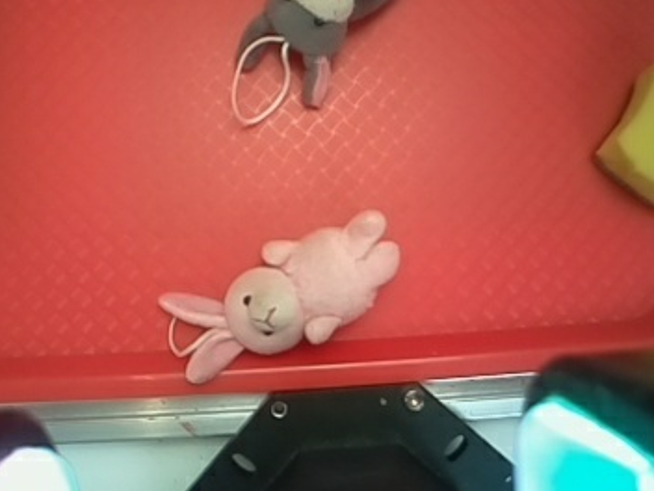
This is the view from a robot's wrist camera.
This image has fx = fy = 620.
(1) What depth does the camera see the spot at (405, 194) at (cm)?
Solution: Depth: 29.3 cm.
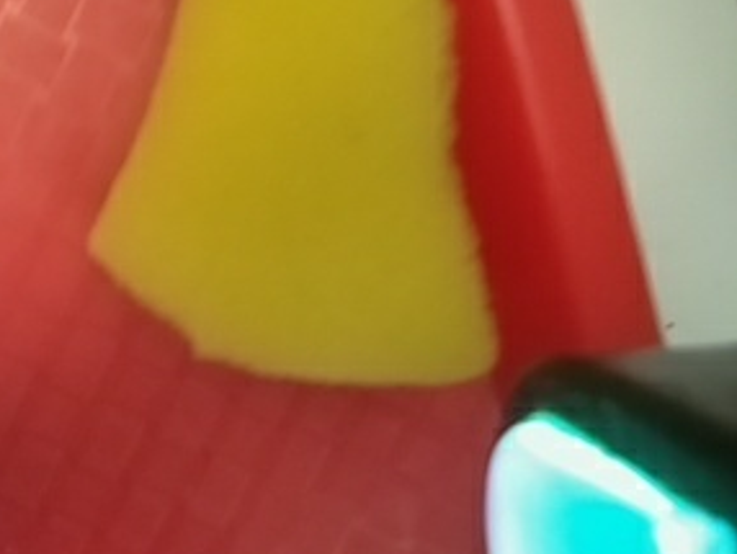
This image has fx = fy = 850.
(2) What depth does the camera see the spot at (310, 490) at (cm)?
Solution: Depth: 12.4 cm.
